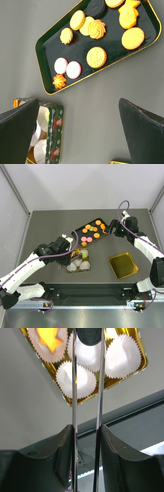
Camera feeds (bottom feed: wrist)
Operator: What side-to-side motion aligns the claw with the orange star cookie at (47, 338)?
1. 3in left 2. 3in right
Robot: 1
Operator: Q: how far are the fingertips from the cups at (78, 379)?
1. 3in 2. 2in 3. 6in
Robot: 3
